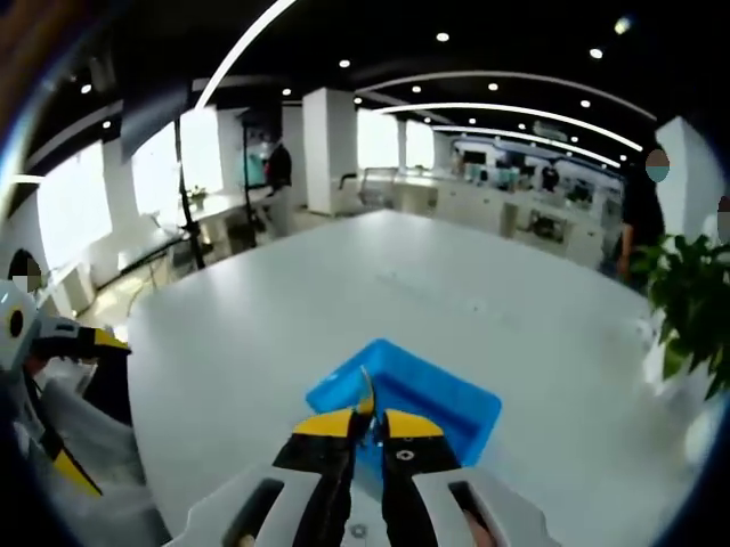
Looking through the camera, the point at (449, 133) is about 4.71 m away.
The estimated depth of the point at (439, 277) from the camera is 0.54 m.
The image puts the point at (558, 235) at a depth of 3.13 m.
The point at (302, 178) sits 3.94 m from the camera.
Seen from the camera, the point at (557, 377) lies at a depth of 0.27 m.
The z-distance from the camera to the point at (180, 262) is 1.67 m.
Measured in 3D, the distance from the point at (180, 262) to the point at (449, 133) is 5.94 m.
